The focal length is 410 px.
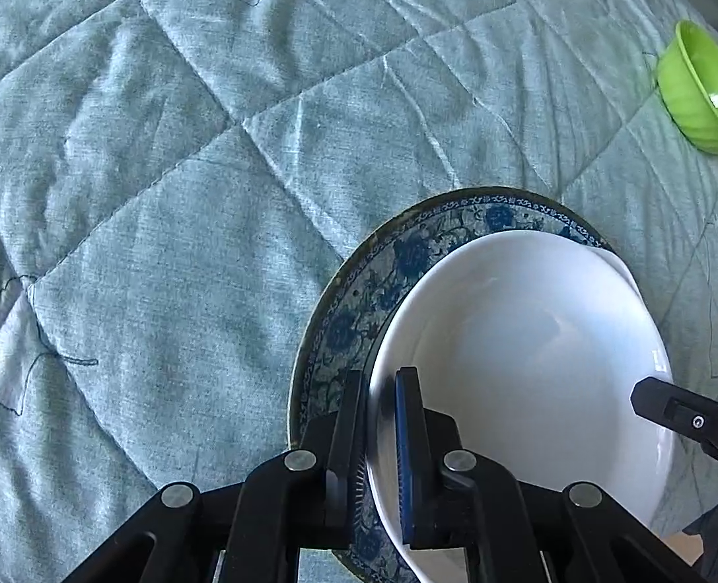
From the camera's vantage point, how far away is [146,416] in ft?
0.39

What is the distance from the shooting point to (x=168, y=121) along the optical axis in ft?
0.44

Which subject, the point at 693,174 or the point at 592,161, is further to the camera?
the point at 693,174

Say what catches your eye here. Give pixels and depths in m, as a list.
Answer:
- white dish (524, 358): 0.150 m
- blue plate (358, 319): 0.134 m
- quilted table (134, 187): 0.128 m

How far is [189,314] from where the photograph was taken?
0.13 meters

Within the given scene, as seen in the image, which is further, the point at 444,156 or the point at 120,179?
the point at 444,156

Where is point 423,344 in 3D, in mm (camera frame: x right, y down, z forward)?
(21, 18, 132)

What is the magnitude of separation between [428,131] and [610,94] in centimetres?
15.2

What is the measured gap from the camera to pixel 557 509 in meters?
0.07

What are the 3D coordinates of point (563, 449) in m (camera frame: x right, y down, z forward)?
(0.083, 0.066, 0.144)

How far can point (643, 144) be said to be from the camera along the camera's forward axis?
20.7 cm

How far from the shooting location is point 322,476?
7.7 cm

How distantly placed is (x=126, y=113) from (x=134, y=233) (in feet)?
0.16

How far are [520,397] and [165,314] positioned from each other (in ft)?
0.44

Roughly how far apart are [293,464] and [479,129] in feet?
0.52

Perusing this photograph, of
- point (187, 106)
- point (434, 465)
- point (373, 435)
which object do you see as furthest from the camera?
point (187, 106)

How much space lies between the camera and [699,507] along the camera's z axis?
194 mm

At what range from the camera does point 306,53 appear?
0.498 feet
